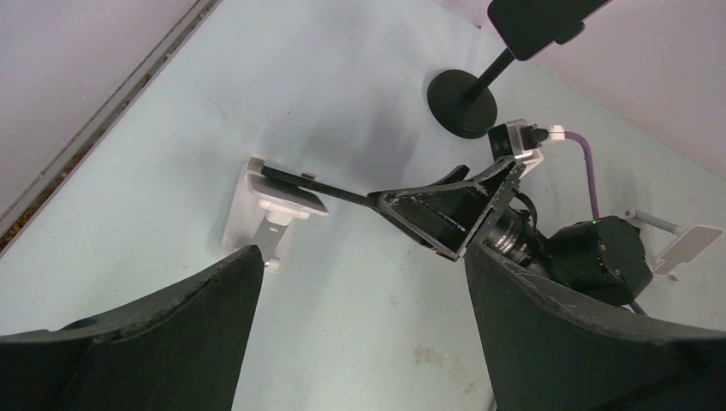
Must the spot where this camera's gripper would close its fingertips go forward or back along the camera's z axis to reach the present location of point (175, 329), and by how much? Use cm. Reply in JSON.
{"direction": "back", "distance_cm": 6.6}

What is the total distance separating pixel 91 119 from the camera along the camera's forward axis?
383mm

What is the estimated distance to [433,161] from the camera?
498 millimetres

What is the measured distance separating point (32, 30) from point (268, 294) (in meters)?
0.298

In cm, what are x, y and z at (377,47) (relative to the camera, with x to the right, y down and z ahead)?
(1.8, -23.3, 53.8)

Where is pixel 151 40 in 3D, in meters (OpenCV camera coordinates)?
(-0.252, -0.195, 0.429)

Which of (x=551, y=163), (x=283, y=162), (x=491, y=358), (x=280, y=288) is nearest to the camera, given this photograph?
(x=491, y=358)

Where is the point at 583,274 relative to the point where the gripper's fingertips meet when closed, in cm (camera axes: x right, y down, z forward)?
(18.3, 3.9, 15.4)

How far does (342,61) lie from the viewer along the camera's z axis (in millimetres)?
507

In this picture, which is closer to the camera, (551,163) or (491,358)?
(491,358)

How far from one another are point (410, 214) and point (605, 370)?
0.254 metres

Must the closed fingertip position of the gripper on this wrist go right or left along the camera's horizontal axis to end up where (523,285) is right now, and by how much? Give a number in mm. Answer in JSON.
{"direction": "right", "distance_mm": 44}

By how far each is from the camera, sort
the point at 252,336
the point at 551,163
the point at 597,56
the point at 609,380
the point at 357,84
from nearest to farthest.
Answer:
1. the point at 609,380
2. the point at 252,336
3. the point at 357,84
4. the point at 551,163
5. the point at 597,56

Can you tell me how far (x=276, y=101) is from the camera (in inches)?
17.74

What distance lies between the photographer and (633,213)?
0.565 meters

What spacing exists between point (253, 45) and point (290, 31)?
2.32 inches

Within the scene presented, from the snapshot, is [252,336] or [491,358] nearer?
[491,358]

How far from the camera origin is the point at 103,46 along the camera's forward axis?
1.223 feet

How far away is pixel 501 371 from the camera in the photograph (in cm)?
11.0

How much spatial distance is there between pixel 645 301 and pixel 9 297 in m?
0.752

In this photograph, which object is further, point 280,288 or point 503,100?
point 503,100

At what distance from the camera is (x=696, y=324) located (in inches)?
22.06

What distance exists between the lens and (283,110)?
17.71 inches

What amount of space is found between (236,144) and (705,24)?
68.1 centimetres

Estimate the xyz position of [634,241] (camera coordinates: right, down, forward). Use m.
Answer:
(0.227, 0.029, 0.308)

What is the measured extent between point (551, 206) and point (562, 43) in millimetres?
260

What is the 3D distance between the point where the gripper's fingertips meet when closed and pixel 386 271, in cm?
27.7
